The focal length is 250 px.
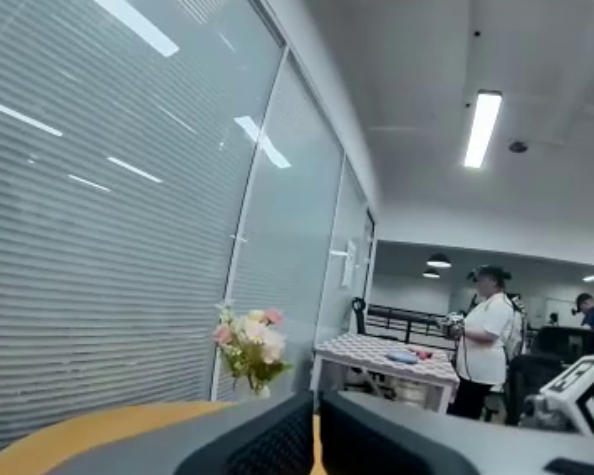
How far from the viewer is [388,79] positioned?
8.540 feet

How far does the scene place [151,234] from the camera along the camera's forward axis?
2.247 ft

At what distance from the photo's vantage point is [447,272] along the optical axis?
15.461ft

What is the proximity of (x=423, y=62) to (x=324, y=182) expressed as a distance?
1842mm

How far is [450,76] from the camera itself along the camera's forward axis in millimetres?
2253

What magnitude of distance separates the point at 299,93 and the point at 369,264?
2.950m

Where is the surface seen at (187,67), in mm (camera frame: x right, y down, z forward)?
(-355, -559, 730)

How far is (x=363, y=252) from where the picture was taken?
3.272m

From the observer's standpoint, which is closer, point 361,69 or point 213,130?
point 213,130

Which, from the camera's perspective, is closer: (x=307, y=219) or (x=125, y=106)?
(x=125, y=106)

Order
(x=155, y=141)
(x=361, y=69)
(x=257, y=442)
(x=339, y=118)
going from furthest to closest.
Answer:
1. (x=361, y=69)
2. (x=339, y=118)
3. (x=155, y=141)
4. (x=257, y=442)

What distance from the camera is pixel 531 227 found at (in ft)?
9.983

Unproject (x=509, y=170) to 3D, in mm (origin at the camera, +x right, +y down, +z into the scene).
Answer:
(3389, -1183, 3343)

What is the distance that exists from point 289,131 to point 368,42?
5.832 feet

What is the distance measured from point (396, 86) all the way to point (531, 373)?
9.931 feet

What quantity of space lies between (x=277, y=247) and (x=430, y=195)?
3490 millimetres

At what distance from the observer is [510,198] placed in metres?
3.258

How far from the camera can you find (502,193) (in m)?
3.331

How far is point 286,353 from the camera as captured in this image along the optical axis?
143.4cm

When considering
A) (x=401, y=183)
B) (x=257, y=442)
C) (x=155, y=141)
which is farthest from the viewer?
(x=401, y=183)

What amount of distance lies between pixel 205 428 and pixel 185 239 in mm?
801

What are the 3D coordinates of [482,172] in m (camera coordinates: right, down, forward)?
(2.974, -1.138, 3.536)

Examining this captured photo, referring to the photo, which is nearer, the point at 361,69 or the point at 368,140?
the point at 361,69
